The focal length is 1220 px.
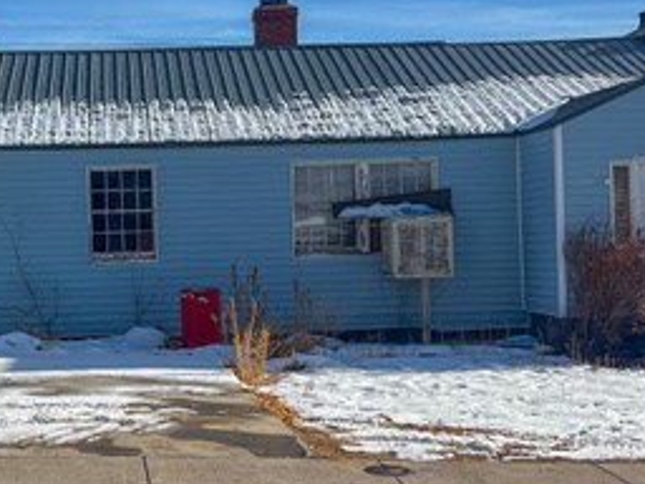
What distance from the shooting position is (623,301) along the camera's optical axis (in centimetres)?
1585

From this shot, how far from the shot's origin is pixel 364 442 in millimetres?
9561

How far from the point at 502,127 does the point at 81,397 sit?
9.00m

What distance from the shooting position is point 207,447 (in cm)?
907

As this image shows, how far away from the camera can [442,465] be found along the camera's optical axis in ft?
29.0

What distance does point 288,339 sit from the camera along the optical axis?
15793 millimetres

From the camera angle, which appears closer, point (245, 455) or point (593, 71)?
point (245, 455)

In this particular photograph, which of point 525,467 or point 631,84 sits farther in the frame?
point 631,84

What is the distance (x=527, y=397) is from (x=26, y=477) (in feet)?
19.1

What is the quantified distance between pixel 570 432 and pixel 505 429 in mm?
522

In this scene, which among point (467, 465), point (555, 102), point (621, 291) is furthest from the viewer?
point (555, 102)

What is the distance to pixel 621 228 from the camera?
55.3ft

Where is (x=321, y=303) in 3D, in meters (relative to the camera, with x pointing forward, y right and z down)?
(17.57, -0.03, 0.88)

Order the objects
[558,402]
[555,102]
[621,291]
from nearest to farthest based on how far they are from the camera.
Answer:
[558,402] → [621,291] → [555,102]

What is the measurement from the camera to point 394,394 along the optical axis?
12.1 meters

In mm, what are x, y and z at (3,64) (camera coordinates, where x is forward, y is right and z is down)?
(19897, -5331, -2987)

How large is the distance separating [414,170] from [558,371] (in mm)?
4576

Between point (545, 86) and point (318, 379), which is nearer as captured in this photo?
point (318, 379)

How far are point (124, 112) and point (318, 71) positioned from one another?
3.63 metres

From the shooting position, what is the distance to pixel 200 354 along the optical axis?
15.1m

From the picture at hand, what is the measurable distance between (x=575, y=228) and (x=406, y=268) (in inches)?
89.3

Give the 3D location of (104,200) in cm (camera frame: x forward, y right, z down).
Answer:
(1716, -310, -59)

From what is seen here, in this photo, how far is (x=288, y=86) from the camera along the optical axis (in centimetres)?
1932
